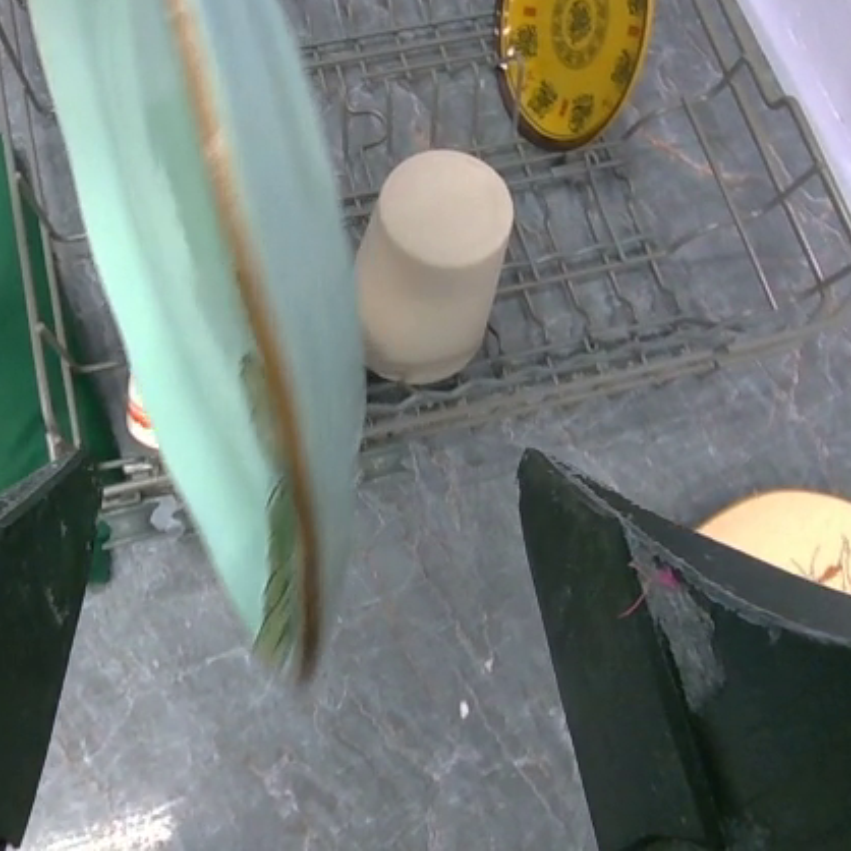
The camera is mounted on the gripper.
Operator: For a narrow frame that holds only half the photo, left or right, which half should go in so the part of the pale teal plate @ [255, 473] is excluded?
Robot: right
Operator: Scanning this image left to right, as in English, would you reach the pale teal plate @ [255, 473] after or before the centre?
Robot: before
